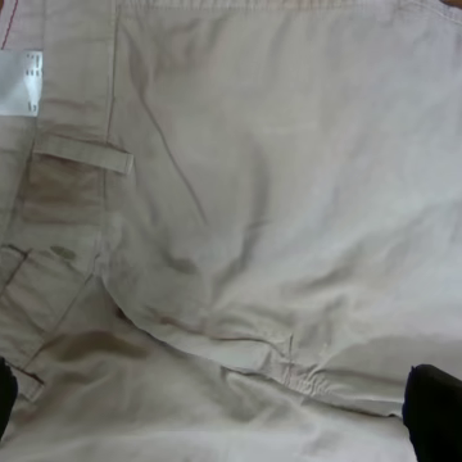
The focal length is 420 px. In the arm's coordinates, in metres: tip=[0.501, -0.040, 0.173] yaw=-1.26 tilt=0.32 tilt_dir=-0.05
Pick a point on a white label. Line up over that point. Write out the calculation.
White label: pixel (3, 81)
Spot straight below the gripper: (175, 241)
Offset right in the image ≈ -0.100 m
Offset up in the image ≈ 0.096 m
Image right, in the arm's axes = (cos(yaw), sin(yaw)) = (cos(-1.26), sin(-1.26)) = (0.306, -0.952)
Image up, in the arm's axes = (-sin(yaw), cos(yaw)) = (0.952, 0.306)
Move = offset right × image right + offset up × image up = -0.100 × (0.306, -0.952) + 0.096 × (0.952, 0.306) = (0.061, 0.125) m
New position = tip + move = (0.501, -0.040) + (0.061, 0.125) = (0.562, 0.085) m
Length of the move = √(0.061² + 0.125²) = 0.139 m
Lined up before moving (within 0.02 m)? 0.139 ≥ 0.02, so no
